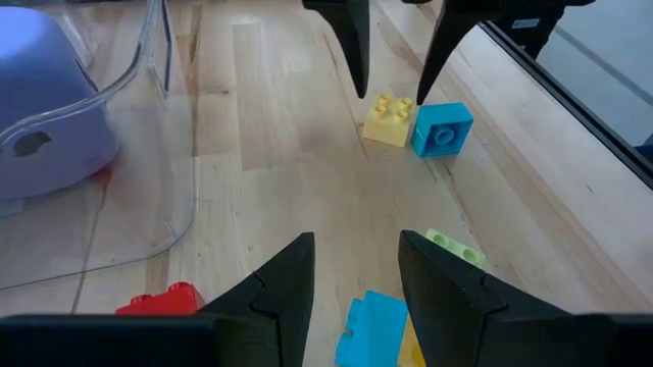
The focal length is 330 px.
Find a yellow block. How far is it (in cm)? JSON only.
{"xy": [386, 128], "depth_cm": 23.8}
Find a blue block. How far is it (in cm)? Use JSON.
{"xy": [445, 120], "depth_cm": 21.8}
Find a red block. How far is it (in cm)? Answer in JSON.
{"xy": [178, 302], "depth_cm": 13.9}
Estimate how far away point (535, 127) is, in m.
0.264
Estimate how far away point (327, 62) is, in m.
0.315
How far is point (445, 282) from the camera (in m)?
0.071
